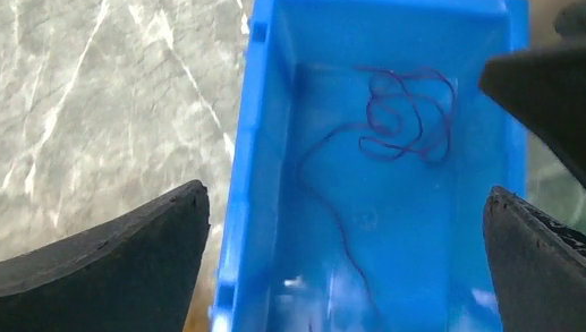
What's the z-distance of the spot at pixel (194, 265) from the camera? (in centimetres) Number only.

14.4

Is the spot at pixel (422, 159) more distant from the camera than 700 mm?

no

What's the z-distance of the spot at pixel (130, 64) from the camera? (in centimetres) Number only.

38.5

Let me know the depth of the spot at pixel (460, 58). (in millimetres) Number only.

315

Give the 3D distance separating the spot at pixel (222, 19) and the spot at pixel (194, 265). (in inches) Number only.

11.0

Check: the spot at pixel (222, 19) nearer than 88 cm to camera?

yes

